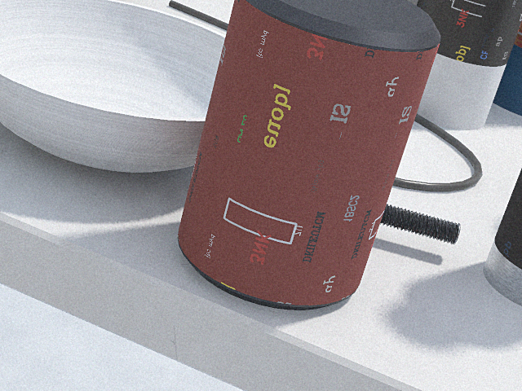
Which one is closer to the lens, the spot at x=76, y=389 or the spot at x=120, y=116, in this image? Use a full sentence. Looking at the spot at x=76, y=389 and the spot at x=120, y=116, the camera sits closer to the spot at x=120, y=116.
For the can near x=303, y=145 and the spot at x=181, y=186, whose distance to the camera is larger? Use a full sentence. Out of the can near x=303, y=145 and the spot at x=181, y=186, the one further from the camera is the spot at x=181, y=186.
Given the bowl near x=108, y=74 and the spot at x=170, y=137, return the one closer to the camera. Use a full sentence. Between the bowl near x=108, y=74 and the spot at x=170, y=137, the one more in the foreground is the spot at x=170, y=137.
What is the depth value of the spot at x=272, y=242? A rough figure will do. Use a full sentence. The spot at x=272, y=242 lies at roughly 38 cm from the camera.
